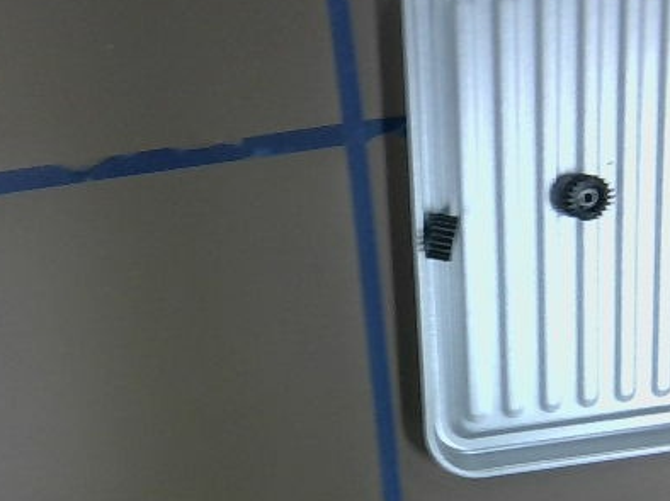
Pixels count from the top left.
Q: Which border of the frame, left or right, lies furthest from the ribbed metal tray at pixel (647, 56)?
(a) left
(b) right
A: (a)
Q: With columns numbered from the right edge, is the column shift that would bring the ribbed metal tray at pixel (647, 56) to the centre positive or negative?
(a) negative
(b) positive
A: (b)
